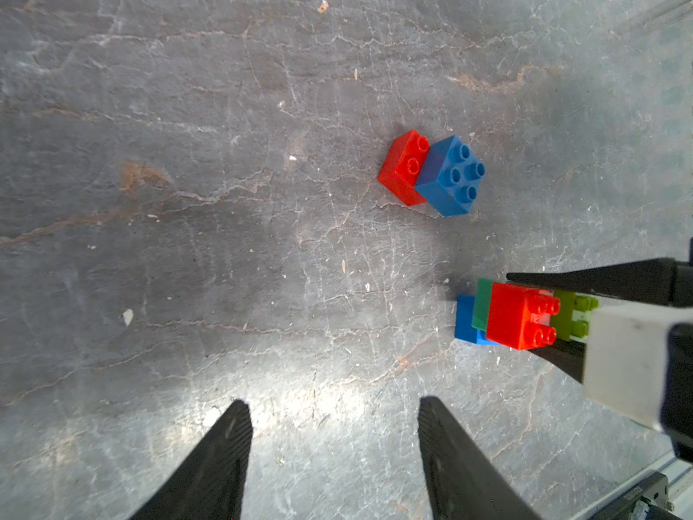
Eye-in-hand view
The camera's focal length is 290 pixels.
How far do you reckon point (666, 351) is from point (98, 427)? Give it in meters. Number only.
0.203

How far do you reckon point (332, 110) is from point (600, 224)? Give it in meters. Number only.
0.352

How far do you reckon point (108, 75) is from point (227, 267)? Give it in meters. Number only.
0.093

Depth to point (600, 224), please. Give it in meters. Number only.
0.351

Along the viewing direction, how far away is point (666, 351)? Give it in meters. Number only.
0.089

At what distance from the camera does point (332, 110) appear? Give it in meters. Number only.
0.174

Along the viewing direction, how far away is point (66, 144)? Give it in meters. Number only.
0.112

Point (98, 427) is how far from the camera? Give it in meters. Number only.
0.118

